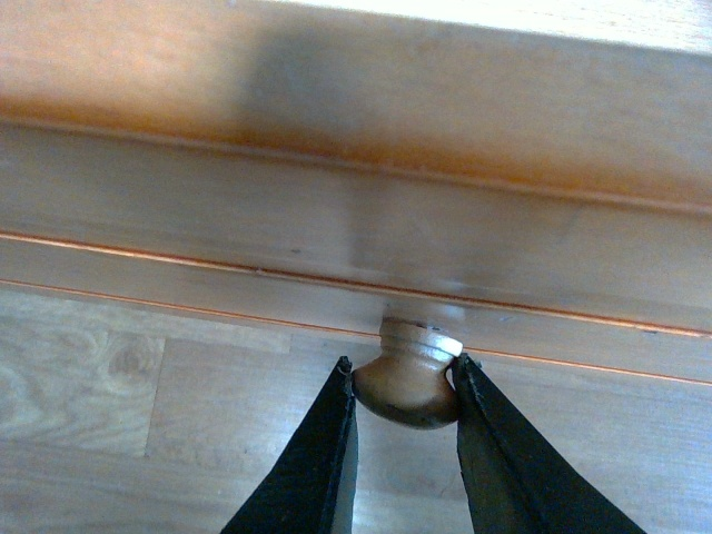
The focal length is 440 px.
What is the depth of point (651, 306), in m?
0.074
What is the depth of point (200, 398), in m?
0.427
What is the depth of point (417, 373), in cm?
8.7
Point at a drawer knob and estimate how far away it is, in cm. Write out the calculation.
Position in the image: (407, 378)
Endpoints: (397, 423), (426, 326)
Size in the image = √((426 - 397)² + (423 - 326)²) = 101 px
True size ≈ 2.0 cm
Distance from the camera = focal length · true size / size in the image = 440 · 2.0 / 101 = 8.7 cm
